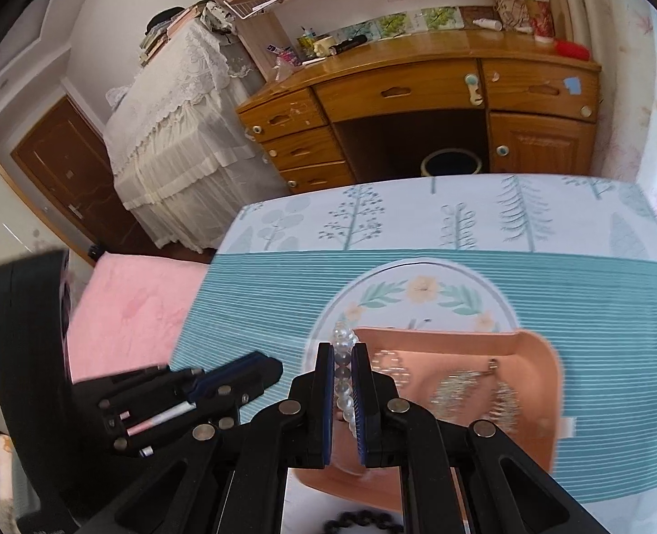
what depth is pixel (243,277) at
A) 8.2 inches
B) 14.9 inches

B

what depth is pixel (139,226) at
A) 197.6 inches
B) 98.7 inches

B

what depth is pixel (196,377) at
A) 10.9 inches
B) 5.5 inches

B

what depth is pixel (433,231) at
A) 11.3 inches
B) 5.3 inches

A

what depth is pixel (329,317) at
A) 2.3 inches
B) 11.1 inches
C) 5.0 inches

B

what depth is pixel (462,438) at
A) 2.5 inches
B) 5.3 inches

A

